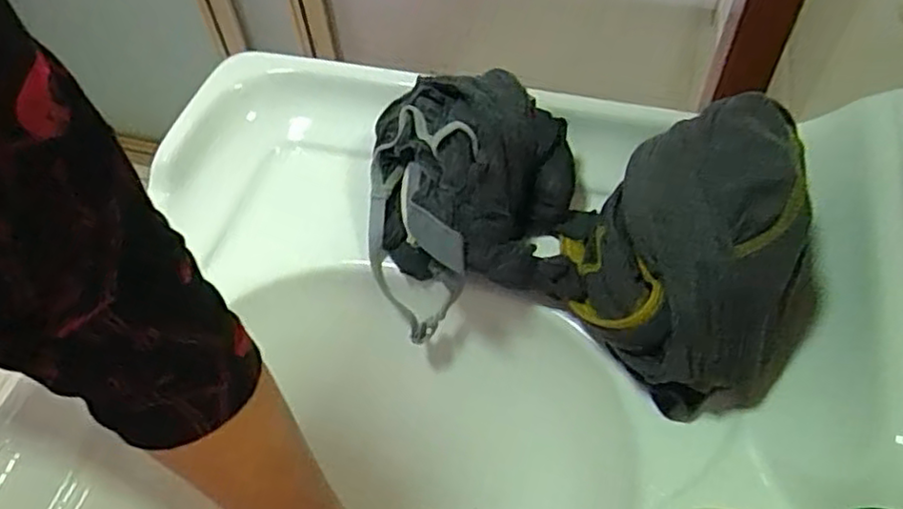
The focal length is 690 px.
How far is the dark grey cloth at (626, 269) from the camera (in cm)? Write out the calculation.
Opposite edges: (370, 252), (813, 252)
Real size ≈ 26.6 cm
Size in pixels = 813 − 370 = 443 px
Depth = focal length × real size ÷ size in pixels = 690 × 26.6 ÷ 443 = 41.4 cm
